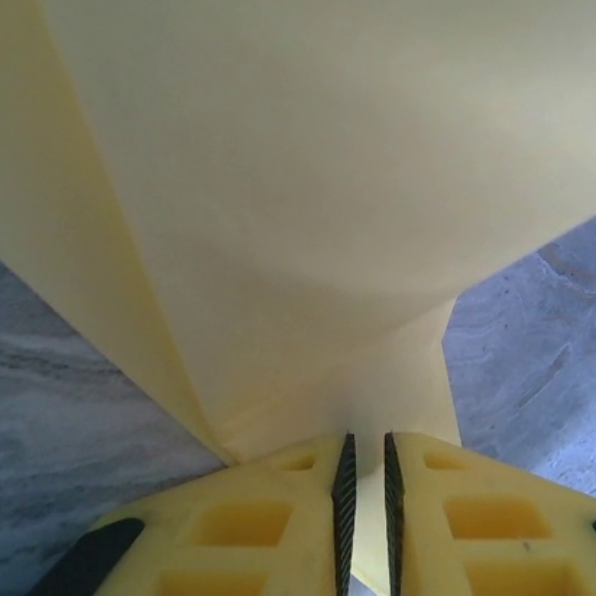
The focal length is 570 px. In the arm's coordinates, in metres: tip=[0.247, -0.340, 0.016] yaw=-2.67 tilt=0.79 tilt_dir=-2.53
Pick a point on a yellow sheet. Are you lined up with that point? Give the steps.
Yellow sheet: pixel (246, 132)
Spot straight below the gripper: (349, 451)
Error right in the picture ≈ -0.017 m
Error up in the picture ≈ 0.056 m
Picture right, in the arm's axes = (cos(yaw), sin(yaw)) = (cos(-2.67), sin(-2.67)) = (-0.891, -0.454)
Picture up, in the arm's axes = (-sin(yaw), cos(yaw)) = (0.454, -0.891)
Move = error right · picture right + error up · picture up = -0.017 · (-0.891, -0.454) + 0.056 · (0.454, -0.891) = (0.041, -0.042) m
Target = tip + move = (0.247, -0.340) + (0.041, -0.042) = (0.288, -0.382) m
Distance to move = √(0.041² + (-0.042)²) = 0.059 m
Lined up (within 0.02 m)? 0.059 ≥ 0.02, so no
